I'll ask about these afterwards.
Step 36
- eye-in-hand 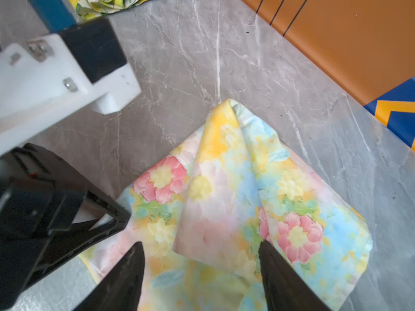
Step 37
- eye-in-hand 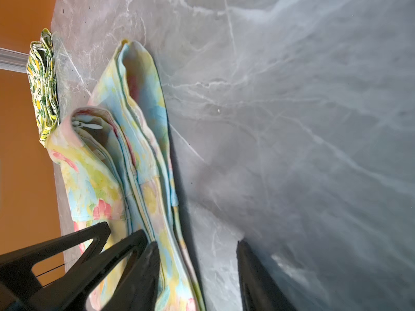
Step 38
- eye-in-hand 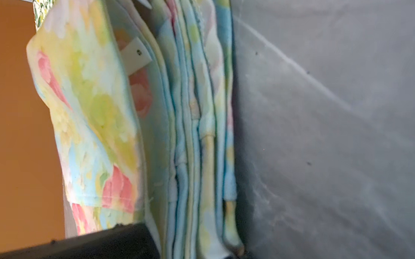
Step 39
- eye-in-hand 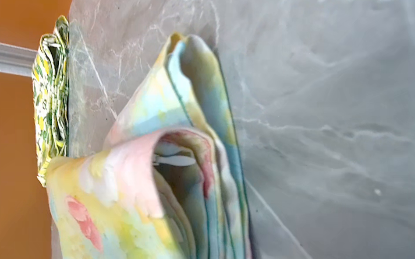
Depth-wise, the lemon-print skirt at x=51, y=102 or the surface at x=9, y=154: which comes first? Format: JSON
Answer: {"estimate": "lemon-print skirt at x=51, y=102"}
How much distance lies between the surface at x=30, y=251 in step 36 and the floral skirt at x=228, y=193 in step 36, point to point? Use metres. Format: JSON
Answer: {"estimate_m": 0.124}
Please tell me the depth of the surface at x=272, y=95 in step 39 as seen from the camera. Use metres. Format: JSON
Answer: {"estimate_m": 0.115}
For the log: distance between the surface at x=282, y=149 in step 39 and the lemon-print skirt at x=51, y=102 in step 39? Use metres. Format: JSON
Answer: {"estimate_m": 0.469}
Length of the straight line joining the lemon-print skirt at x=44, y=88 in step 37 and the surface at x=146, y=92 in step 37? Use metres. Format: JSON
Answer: {"estimate_m": 0.428}
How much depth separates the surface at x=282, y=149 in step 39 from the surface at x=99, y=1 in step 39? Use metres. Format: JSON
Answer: {"estimate_m": 0.239}
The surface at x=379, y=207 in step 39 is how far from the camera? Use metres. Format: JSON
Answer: {"estimate_m": 0.078}
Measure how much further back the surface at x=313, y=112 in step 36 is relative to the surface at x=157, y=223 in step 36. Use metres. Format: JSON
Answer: {"estimate_m": 0.118}
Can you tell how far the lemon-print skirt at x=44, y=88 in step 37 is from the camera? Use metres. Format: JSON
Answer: {"estimate_m": 0.389}
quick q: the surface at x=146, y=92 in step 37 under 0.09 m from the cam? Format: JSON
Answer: {"estimate": false}
